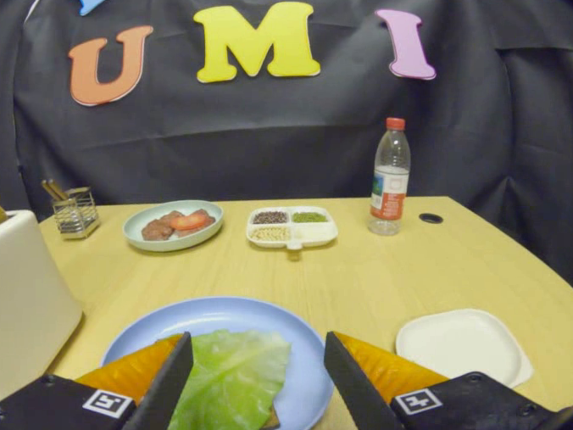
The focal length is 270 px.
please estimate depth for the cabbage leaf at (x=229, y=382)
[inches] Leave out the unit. 6.4
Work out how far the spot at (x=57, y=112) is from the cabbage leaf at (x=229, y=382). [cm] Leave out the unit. 98.6
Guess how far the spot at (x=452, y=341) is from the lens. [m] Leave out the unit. 0.214
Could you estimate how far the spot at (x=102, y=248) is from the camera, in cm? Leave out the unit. 42.5
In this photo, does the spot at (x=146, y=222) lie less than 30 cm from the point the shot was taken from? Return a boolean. False
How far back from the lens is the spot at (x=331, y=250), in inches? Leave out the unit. 17.4
